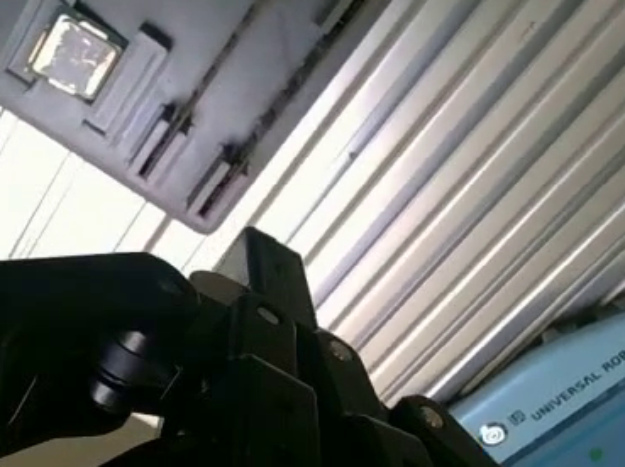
### So how far away from us is pixel (425,210) in this picture? Use metres. Just the number.
0.381

### Find the depth of pixel (212,100). Use metres. Just the number.
0.337

### For this image, determine the depth of pixel (236,450). Use metres. Just the number.
0.076

### i need the depth for pixel (520,288)
Use metres. Just the number.
0.407

### Tell me the distance from the viewpoint to pixel (190,298). Use metres. Just the number.
0.112

### Would you say pixel (370,308) lies more than 0.22 m from where the camera is? Yes or no?
Yes.

### Please tell me the depth of pixel (524,110) as seen from the camera. Use metres. Just the number.
0.365

